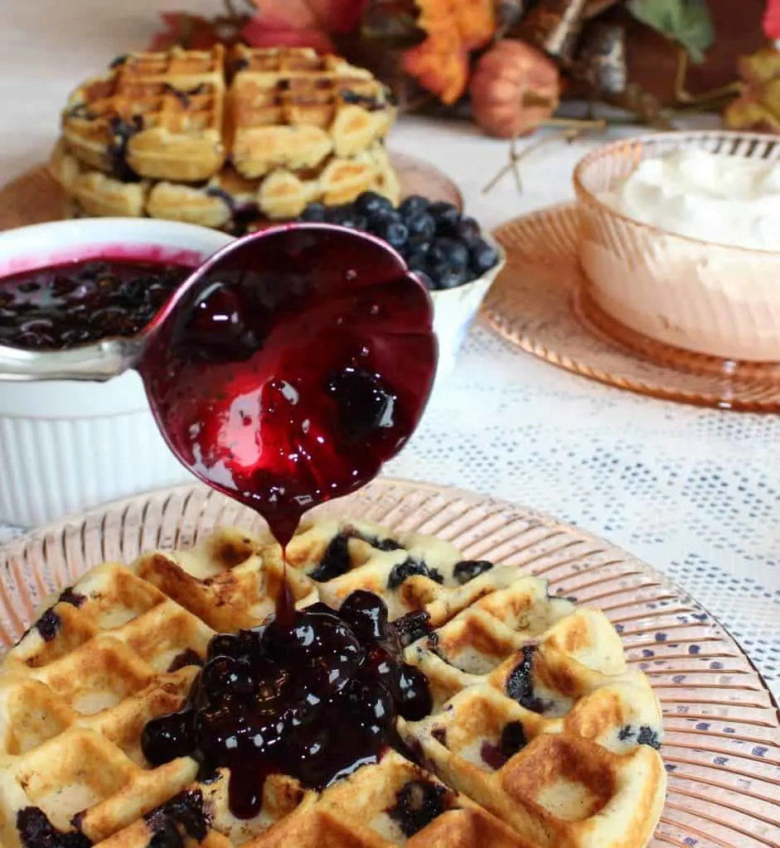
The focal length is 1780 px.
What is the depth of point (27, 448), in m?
0.73
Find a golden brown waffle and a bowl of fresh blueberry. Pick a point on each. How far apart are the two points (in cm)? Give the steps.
Golden brown waffle: pixel (224, 190), depth ≈ 88.3 cm
Bowl of fresh blueberry: pixel (429, 256), depth ≈ 81.9 cm
Gap in the image plane ≈ 10.7 cm
Depth gap = 88.3 − 81.9 = 6.4 cm
Distance = √(gap in the image plane² + depth gap²) = √(10.7² + 6.4²) = 12.5 cm
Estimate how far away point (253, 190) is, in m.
0.89
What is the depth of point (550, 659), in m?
0.65
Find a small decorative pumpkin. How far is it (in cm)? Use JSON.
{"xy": [513, 89], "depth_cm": 111.1}
